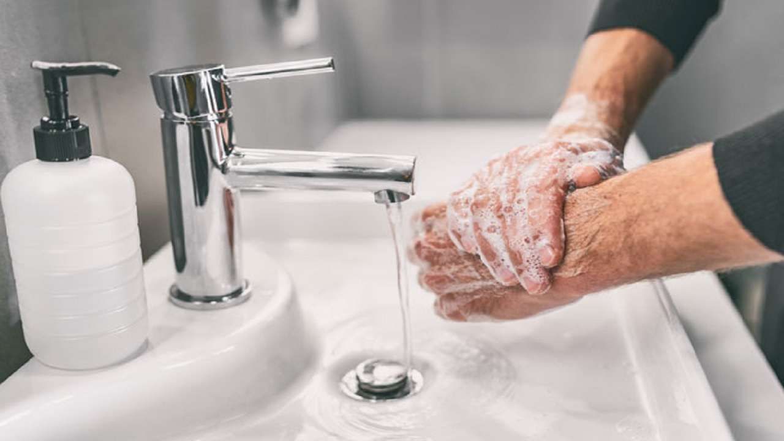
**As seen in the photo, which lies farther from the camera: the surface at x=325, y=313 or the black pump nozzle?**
The surface at x=325, y=313.

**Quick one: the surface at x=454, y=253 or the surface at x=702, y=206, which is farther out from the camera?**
I think the surface at x=454, y=253.

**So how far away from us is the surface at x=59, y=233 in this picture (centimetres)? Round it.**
It's about 65 cm away.

